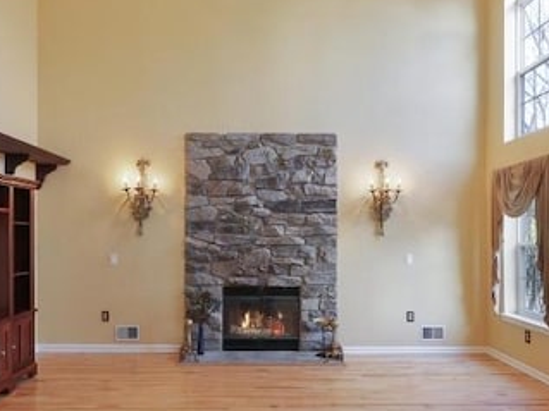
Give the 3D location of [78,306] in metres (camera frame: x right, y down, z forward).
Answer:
(-2.33, 1.20, 5.95)

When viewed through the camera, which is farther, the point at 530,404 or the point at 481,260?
the point at 481,260

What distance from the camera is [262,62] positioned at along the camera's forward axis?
623 centimetres

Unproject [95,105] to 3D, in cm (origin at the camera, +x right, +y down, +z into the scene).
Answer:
(-213, -117, 610)

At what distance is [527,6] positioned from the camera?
5767 mm

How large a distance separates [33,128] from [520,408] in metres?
5.71

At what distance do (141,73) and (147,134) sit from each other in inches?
28.8

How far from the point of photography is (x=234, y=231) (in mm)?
6085

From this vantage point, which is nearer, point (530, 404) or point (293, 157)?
point (530, 404)

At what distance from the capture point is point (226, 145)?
614 cm

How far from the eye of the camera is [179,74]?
6.17 meters

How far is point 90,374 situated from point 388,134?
425 centimetres

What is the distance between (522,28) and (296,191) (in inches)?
118

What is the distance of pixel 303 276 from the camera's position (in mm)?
6079

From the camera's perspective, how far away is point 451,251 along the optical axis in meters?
6.21

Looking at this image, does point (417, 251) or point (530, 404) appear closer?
point (530, 404)

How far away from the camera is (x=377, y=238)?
619 cm

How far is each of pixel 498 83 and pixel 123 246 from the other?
4.70 meters

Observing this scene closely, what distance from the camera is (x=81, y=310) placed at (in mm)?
5951

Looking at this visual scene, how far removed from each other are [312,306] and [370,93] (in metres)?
2.61

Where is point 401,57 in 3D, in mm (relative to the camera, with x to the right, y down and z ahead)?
(1488, -1733, 6301)
